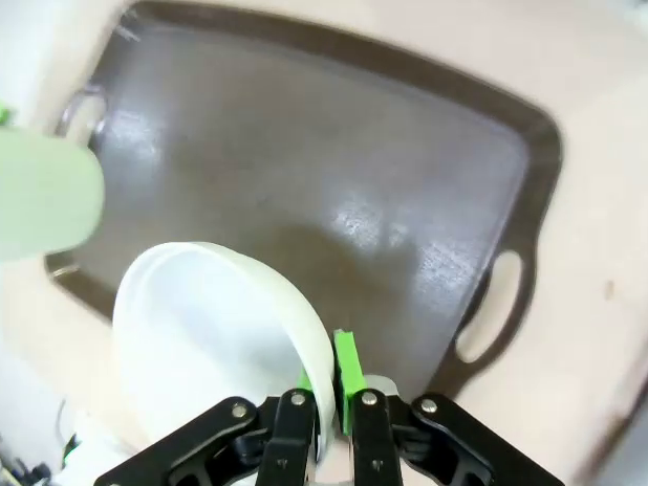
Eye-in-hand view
<question>depth from camera for the white bowl at (211, 327)
[inches] No need to be exact.</question>
<answer>Roughly 7 in</answer>
<question>Camera distance of pixel (440, 363) in inches? No need to be exact.</question>
<answer>Roughly 11 in</answer>
<question>What's the depth to pixel (12, 155) in inches? No need to be exact.</question>
<answer>Roughly 5 in</answer>
<question>What is the depth value of pixel (393, 224) in inches? No need to be exact.</question>
<answer>Roughly 10 in</answer>
<question>Which of pixel (407, 253) and pixel (119, 395) is at the greater distance from the camera?</question>
<answer>Pixel (119, 395)</answer>
<question>Need depth of pixel (634, 105) from the camera. [inches] No need to be exact.</question>
<answer>Roughly 9 in</answer>
<question>How far is pixel (207, 392) to pixel (393, 224) in inches? No need to be exact.</question>
<answer>Roughly 7 in</answer>
<question>What distance is pixel (207, 392) from the camera at in inches? No need to be exact.</question>
<answer>Roughly 7 in</answer>
